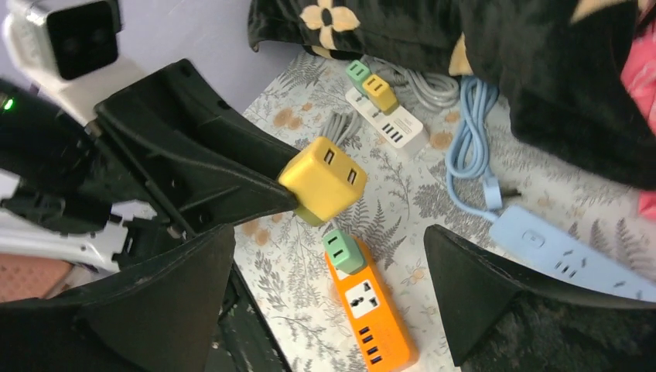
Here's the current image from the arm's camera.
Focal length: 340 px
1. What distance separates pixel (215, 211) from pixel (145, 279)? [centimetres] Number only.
14.3
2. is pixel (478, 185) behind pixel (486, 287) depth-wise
Yes.
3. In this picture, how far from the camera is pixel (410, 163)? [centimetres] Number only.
46.3
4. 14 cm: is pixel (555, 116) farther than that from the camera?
Yes.
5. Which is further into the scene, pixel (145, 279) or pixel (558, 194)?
pixel (558, 194)
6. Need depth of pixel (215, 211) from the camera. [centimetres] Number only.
22.3
